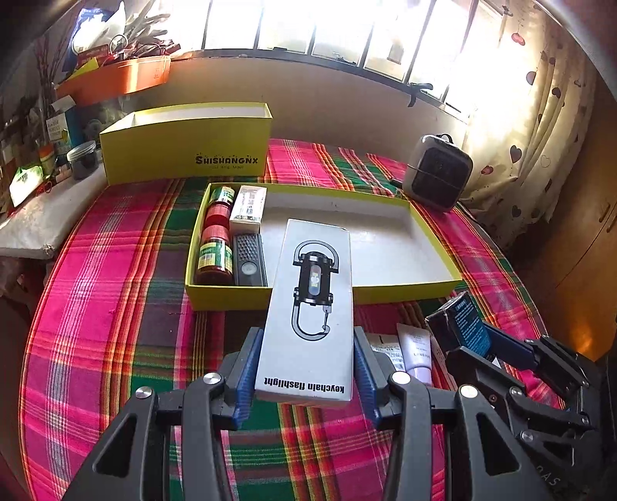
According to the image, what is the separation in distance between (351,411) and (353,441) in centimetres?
2.4

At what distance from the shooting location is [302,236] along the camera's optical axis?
0.455 feet

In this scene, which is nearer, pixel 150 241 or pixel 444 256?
pixel 150 241

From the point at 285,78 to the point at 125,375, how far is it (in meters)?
0.66

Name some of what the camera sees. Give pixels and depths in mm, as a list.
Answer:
- plaid-covered bench (116, 308): 160 mm
- white cardboard keychain-flashlight box (309, 305): 113 mm
- shallow yellow cardboard tray (424, 291): 224 mm

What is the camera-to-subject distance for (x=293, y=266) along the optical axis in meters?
0.12

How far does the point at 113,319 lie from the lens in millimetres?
154

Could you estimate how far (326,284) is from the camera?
0.402 ft

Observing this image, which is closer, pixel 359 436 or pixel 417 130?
pixel 359 436

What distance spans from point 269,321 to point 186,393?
4.9 cm

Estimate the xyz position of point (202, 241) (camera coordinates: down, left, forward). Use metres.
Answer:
(-0.026, 0.091, 0.194)

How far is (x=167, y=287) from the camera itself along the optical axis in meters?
0.19

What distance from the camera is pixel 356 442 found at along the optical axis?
0.14m

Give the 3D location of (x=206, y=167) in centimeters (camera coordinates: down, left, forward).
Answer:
(-15.3, 14.6, 30.4)

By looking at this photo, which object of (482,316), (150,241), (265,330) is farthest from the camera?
(482,316)

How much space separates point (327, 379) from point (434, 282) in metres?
0.17

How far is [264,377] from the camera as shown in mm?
89

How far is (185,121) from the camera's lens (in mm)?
242
